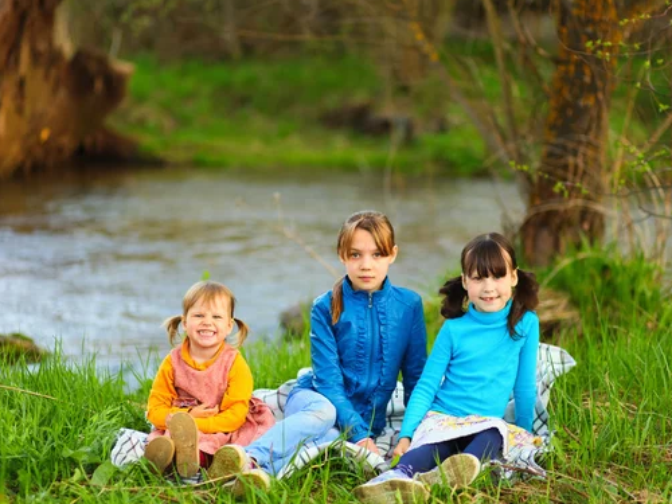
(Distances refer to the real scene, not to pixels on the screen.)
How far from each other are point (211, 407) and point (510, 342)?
3.96 ft

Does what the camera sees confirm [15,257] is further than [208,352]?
Yes

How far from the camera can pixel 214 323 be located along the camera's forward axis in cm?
377

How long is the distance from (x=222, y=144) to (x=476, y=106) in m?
10.0

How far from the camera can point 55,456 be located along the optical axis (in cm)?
351

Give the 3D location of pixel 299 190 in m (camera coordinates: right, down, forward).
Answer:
(-0.50, -0.84, 13.26)

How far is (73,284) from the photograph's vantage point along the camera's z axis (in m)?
8.03

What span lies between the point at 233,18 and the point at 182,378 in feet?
51.7

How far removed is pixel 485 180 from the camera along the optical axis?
14628mm

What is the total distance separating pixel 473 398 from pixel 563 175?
298 centimetres

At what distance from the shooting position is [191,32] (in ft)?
67.3

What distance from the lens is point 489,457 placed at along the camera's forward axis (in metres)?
3.56

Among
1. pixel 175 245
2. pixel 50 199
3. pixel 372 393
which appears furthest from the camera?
pixel 50 199

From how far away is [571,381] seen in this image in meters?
4.42

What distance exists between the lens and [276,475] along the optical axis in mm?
3514

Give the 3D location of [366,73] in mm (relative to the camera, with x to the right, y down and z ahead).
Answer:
(587, -3467, 18860)

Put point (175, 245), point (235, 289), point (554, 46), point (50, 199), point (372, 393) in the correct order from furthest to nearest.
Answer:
point (554, 46)
point (50, 199)
point (175, 245)
point (235, 289)
point (372, 393)

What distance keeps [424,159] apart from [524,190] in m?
8.45

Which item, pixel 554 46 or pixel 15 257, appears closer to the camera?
pixel 15 257

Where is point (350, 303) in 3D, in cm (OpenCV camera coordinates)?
(6, 21, 402)

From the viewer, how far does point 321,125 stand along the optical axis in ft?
57.9

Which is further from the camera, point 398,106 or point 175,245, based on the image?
point 398,106

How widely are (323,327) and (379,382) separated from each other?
33 centimetres
